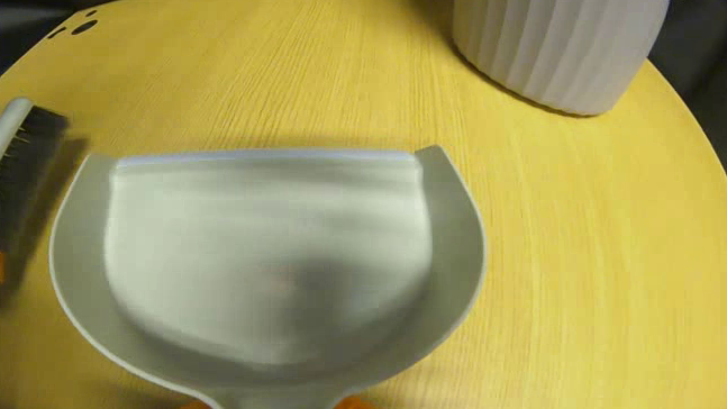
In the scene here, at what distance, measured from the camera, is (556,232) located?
0.194 m

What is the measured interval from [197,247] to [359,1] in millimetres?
319

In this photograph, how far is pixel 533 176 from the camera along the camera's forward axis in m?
0.215

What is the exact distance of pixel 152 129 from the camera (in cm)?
22.5

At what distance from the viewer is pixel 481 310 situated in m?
0.167

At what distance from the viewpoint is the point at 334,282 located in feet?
0.523

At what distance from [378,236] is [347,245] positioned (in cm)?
1.6

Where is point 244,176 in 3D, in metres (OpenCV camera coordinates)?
(-0.060, -0.017, 0.176)

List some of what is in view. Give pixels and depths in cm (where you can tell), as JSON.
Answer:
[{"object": "table", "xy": [597, 272]}, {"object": "white dustpan", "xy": [265, 261], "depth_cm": 16.1}]

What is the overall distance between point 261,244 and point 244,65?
19.0 centimetres

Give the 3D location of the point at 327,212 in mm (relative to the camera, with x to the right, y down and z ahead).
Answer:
(-18, 5, 176)

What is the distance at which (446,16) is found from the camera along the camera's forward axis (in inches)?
12.71

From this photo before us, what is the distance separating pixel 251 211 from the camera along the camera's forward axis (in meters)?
0.171

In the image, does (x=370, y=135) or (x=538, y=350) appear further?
(x=370, y=135)

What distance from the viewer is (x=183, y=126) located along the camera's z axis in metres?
0.227

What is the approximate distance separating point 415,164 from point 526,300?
0.331 ft

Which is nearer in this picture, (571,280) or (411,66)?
(571,280)
